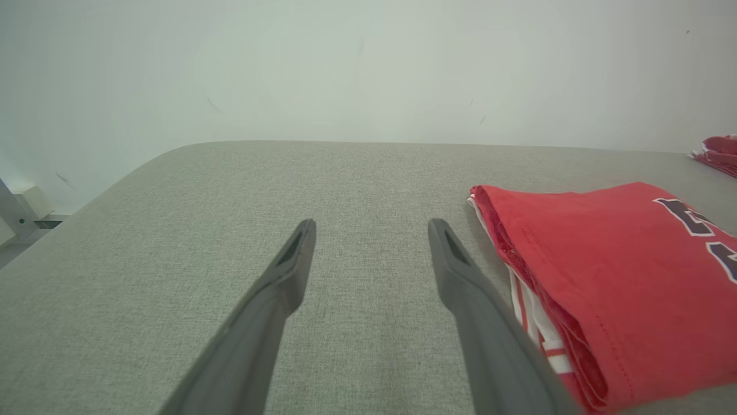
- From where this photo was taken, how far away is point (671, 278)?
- About 0.18 m.
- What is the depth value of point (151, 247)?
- About 0.24 m.
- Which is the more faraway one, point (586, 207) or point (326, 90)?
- Point (326, 90).
